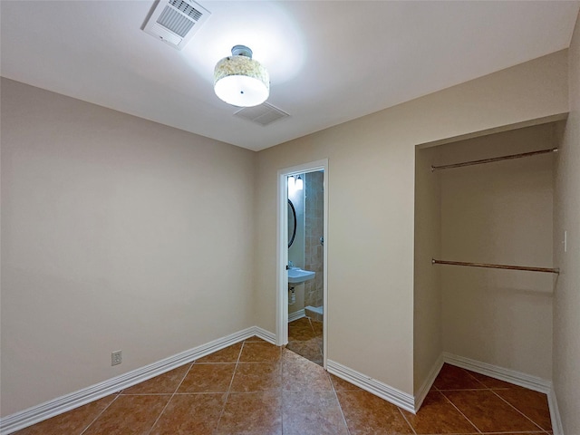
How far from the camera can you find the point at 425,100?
6.31 feet

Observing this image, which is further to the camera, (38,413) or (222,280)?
(222,280)

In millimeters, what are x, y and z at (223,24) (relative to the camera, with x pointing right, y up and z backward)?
(-339, 980, -1263)

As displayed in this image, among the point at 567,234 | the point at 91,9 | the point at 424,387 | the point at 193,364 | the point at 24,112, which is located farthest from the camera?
the point at 193,364

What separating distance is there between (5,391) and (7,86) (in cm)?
213

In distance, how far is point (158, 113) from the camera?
229 cm

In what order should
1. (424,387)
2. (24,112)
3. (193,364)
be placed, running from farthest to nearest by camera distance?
(193,364) → (424,387) → (24,112)

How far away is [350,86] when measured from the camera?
1.81 metres

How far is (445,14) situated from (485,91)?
0.75 m

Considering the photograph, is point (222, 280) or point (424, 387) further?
point (222, 280)

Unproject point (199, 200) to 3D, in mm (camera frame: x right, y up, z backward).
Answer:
(-1026, 191, -2822)

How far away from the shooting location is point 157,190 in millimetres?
2486

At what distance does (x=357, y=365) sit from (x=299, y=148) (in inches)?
89.9

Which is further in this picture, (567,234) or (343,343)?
(343,343)

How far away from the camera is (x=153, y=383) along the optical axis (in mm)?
2287

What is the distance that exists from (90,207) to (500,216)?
3724 millimetres

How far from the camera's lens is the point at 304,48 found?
1.42m

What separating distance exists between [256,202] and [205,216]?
76 centimetres

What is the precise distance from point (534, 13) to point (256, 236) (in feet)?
9.86

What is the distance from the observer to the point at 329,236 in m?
2.50

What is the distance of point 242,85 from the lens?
138 centimetres

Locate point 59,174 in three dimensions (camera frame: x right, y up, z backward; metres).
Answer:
(-1.81, 0.34, -1.94)

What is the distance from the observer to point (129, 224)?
2.30 meters
